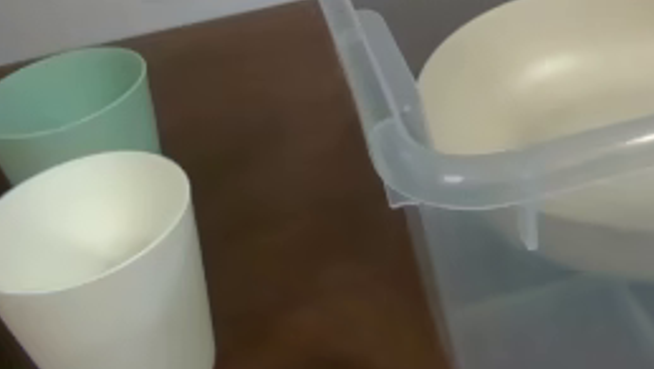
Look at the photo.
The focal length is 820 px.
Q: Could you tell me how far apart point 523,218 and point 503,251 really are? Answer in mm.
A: 15
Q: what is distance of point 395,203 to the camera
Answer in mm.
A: 192
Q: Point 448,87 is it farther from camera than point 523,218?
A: Yes.
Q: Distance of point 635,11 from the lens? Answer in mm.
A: 409
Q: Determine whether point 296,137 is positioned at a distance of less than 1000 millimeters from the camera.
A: Yes.
